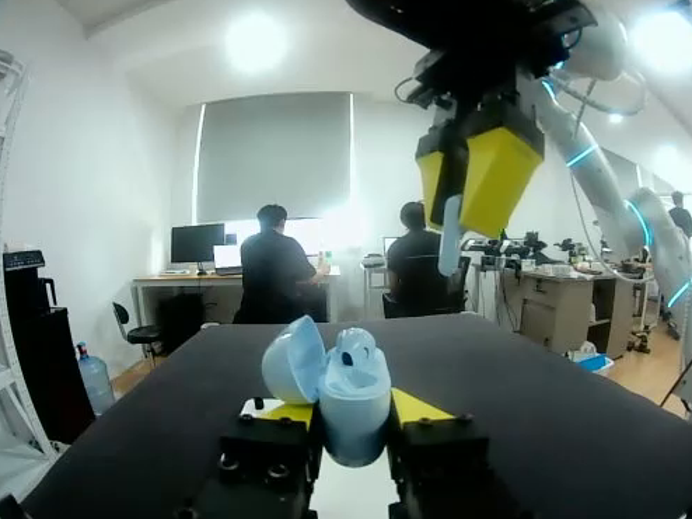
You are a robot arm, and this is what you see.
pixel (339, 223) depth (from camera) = 106.0 inches
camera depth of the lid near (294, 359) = 3.7 inches
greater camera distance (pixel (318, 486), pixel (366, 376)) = pixel (318, 486)
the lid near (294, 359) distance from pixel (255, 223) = 104.5 inches
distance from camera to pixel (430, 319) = 27.2 inches
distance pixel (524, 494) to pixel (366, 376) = 7.3 inches
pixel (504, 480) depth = 6.2 inches
